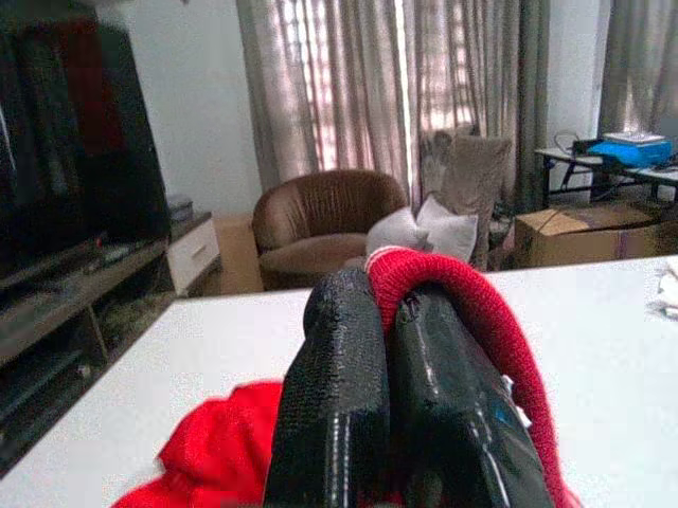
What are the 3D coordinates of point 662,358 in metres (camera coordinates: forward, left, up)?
(0.499, -0.373, -0.120)

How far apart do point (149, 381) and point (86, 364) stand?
759 millimetres

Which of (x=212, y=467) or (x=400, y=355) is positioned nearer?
(x=400, y=355)

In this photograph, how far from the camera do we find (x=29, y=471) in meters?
0.45

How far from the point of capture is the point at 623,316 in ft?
1.94

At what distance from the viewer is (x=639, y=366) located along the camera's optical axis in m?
0.49

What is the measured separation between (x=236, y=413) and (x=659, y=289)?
62.7 centimetres

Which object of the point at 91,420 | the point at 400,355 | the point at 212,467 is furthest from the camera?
the point at 91,420

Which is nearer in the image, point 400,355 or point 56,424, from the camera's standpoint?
point 400,355

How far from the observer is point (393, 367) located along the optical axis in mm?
70

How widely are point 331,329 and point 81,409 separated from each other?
601mm

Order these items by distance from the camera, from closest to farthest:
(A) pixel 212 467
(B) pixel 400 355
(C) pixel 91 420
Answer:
(B) pixel 400 355 → (A) pixel 212 467 → (C) pixel 91 420

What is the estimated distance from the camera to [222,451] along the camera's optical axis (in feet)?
1.21

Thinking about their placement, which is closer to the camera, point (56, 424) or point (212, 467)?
point (212, 467)

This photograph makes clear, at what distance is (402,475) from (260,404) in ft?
1.21

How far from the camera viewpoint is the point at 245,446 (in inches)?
14.26

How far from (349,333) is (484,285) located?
0.095 ft

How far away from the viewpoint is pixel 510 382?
0.08 meters

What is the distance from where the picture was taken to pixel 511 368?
80 mm

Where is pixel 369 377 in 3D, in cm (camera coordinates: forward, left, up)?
(6.1, -0.4, -1.7)

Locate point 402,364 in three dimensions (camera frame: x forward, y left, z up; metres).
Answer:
(0.067, -0.010, -0.017)

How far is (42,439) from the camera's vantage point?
491mm
